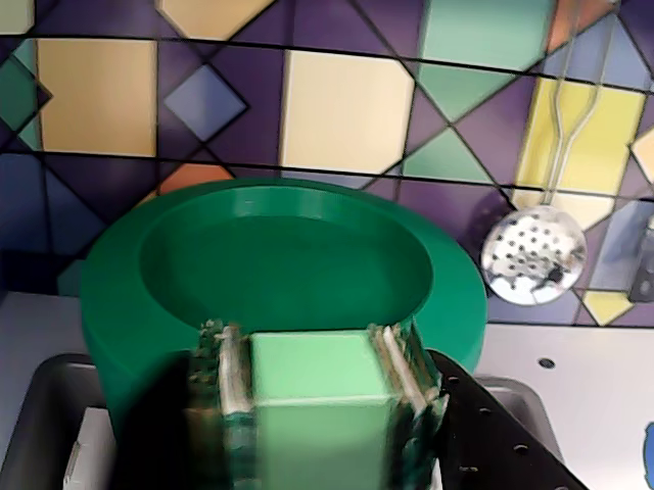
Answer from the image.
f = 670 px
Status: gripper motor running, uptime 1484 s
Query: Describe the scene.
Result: A large round green object with a recessed top sits in front of a colourful geometric wall. A perforated metal utensil hangs on the right above a pale surface. In the foreground, a light green block is between what look like the gripper's jaws.
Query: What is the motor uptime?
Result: 1484 s
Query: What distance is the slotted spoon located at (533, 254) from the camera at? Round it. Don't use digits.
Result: thirteen inches
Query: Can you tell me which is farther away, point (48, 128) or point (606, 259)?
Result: point (606, 259)
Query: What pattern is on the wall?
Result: The wall has a geometric patchwork of colourful squares, triangles and diamonds separated by dark lines.
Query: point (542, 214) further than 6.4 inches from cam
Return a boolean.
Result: true
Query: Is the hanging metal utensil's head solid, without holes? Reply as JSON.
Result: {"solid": false, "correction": "the round head is perforated with many small holes"}
